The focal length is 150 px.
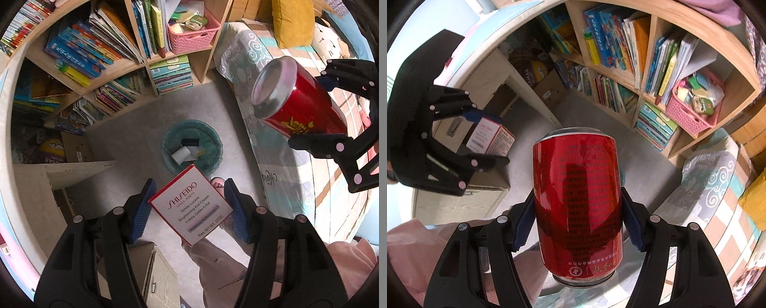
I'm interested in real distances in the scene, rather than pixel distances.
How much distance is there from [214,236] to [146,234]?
0.441 metres

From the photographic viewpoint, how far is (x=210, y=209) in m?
0.085

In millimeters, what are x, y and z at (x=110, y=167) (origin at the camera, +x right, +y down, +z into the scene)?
(-492, 116, 793)

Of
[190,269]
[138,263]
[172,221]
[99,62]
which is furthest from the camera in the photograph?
[190,269]

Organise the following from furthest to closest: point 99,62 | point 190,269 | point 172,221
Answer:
point 190,269 > point 99,62 > point 172,221

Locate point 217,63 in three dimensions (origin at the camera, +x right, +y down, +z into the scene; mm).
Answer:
(144, -458, 679)

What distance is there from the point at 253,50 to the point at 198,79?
473 millimetres

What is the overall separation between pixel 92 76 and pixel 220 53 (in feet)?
1.947

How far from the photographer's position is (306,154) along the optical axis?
1.390ft

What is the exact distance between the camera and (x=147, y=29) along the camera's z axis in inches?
12.67

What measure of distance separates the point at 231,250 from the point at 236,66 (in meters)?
1.143

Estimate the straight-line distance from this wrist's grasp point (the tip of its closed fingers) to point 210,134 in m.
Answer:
0.500

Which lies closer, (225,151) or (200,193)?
(200,193)

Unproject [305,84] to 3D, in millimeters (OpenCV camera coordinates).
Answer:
(79, -44, 69)

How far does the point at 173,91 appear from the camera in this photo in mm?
845

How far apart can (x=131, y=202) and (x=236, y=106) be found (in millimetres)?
937

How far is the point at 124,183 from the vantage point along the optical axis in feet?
2.623

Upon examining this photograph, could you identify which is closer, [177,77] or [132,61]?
[132,61]

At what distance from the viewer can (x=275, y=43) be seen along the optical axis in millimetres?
436

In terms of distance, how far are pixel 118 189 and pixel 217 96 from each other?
85.4 cm

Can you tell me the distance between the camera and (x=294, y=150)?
1.446 feet

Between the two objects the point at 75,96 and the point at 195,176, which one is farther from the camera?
the point at 75,96

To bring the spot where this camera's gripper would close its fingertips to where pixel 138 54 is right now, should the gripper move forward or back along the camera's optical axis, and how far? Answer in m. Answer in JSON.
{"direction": "forward", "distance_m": 0.252}

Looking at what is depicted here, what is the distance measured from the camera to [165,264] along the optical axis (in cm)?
71.8

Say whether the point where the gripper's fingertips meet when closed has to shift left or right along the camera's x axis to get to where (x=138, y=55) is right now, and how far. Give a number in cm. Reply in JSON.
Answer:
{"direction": "left", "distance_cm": 17.0}

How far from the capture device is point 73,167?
381mm

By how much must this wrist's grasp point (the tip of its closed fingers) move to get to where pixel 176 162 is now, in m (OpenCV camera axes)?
(-0.070, 0.037, 0.606)
